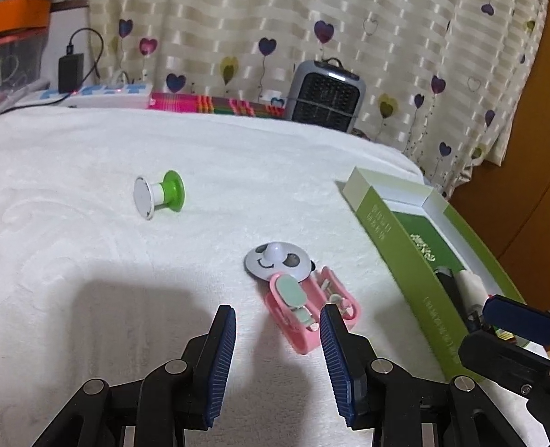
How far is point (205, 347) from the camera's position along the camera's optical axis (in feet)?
0.281

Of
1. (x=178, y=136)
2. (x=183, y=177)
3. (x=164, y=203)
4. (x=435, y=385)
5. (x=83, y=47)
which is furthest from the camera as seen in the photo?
(x=83, y=47)

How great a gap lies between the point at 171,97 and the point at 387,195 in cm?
41.4

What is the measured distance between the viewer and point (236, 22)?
21.02 inches

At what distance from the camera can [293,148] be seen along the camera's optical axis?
0.365 metres

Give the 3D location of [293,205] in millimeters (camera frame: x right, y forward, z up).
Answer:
(17, 268, 17)

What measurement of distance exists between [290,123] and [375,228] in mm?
236

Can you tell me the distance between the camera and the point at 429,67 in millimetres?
644

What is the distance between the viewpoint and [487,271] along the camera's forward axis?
10.11 inches

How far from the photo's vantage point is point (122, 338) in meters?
0.127

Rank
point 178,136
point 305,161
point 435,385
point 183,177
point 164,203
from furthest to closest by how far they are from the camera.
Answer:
point 305,161 → point 178,136 → point 183,177 → point 164,203 → point 435,385

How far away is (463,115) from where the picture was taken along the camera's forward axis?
2.428 feet

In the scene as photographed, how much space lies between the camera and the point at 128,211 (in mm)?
200

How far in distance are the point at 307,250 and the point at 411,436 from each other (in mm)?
182

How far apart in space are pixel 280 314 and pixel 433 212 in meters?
0.289

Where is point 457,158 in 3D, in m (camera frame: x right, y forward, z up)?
(0.641, 0.821, 0.239)

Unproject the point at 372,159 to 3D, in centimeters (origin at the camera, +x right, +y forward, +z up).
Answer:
(15.5, 42.2, 10.3)

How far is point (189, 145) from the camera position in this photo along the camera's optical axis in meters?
0.299

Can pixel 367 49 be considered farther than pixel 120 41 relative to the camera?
Yes

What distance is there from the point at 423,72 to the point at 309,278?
0.785m

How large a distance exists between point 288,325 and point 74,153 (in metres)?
0.266

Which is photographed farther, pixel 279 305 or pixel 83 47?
pixel 83 47

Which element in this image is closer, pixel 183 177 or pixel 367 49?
pixel 183 177
